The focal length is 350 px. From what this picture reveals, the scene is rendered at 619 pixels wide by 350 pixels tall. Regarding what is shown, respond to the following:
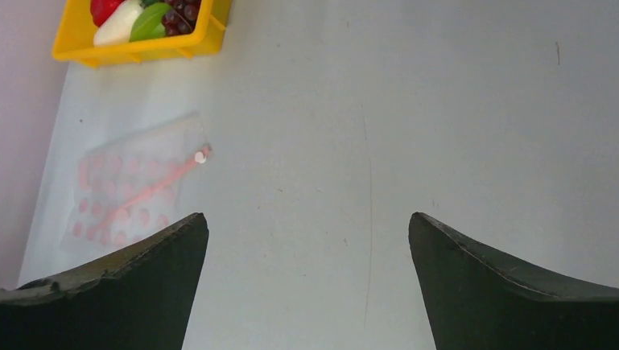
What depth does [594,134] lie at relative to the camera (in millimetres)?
321

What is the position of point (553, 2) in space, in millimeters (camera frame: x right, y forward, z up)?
(254, 361, 180)

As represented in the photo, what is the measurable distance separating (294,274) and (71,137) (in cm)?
55.5

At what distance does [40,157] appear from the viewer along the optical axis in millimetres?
715

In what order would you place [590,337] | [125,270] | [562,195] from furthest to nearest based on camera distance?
[562,195] > [125,270] > [590,337]

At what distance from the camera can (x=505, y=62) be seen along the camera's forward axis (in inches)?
14.51

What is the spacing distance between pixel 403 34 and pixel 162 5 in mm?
394

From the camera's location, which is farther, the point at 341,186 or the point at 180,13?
the point at 180,13

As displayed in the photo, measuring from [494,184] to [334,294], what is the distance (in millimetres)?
207

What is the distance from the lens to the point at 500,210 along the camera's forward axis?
1.115ft

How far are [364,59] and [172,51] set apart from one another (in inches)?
12.91

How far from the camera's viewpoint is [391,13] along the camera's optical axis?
0.439 meters

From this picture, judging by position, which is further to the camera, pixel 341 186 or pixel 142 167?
pixel 142 167

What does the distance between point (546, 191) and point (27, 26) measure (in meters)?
0.942

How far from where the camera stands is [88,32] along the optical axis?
677 mm

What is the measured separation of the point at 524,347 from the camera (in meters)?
0.070

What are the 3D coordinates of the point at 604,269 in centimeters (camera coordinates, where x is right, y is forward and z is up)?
(25.6, 29.6, -8.3)

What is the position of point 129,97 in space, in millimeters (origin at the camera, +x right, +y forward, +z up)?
(-324, 624, 139)

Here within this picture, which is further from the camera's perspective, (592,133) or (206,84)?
(206,84)

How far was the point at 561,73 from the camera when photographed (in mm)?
343

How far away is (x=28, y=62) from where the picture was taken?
0.705 metres

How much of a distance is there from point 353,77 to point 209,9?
0.237 meters

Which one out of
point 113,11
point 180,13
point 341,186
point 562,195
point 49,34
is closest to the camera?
point 562,195
